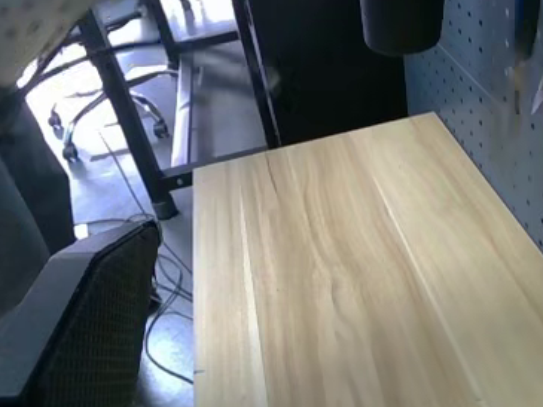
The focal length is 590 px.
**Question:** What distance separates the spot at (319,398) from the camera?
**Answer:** It's about 40.4 centimeters away.

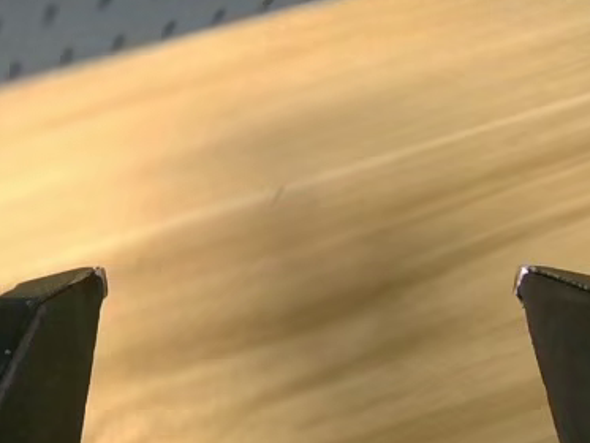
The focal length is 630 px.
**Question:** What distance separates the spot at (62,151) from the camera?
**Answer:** It's about 26.6 centimeters away.

